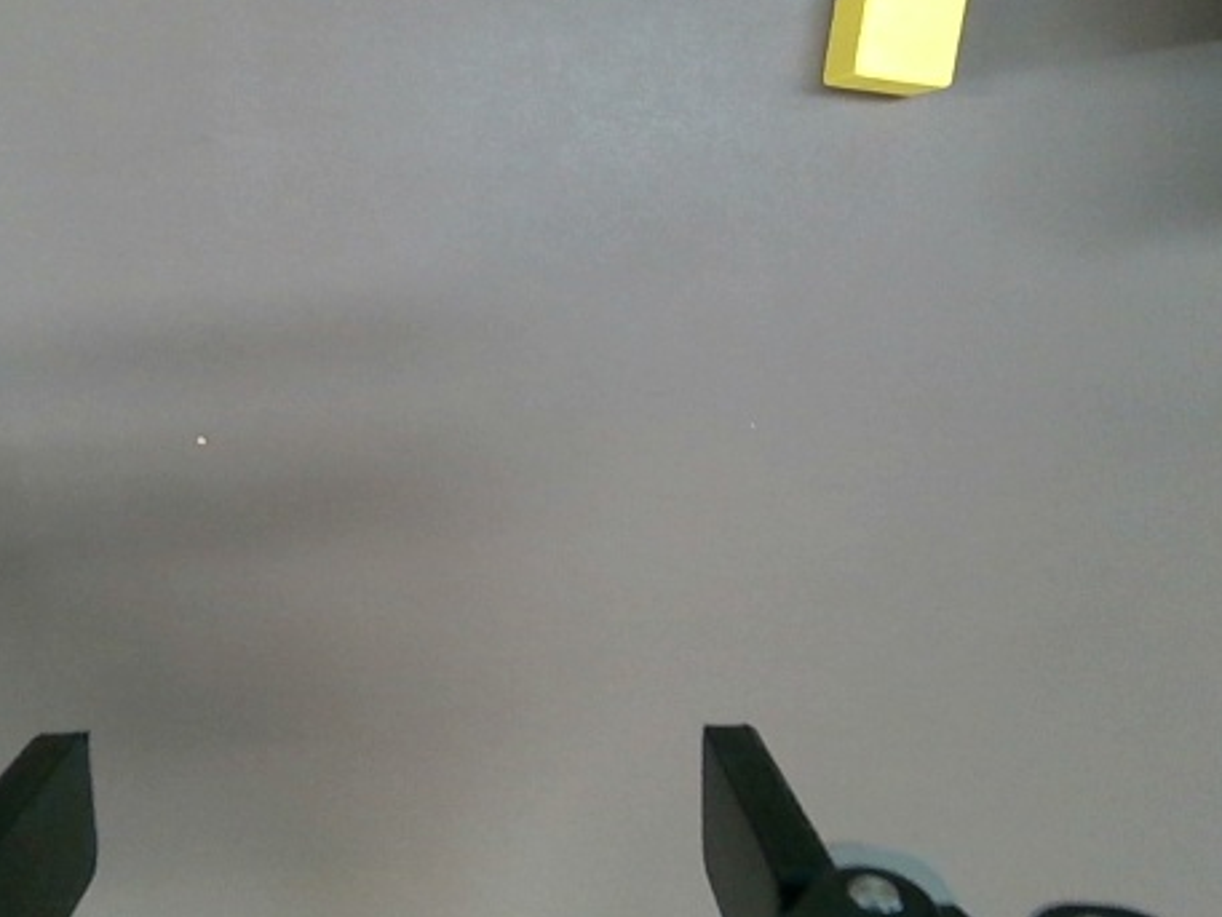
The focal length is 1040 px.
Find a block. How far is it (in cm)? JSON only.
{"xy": [897, 36], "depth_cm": 50.4}
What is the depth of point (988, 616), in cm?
60.7
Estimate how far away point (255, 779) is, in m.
0.632
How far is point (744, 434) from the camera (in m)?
0.589
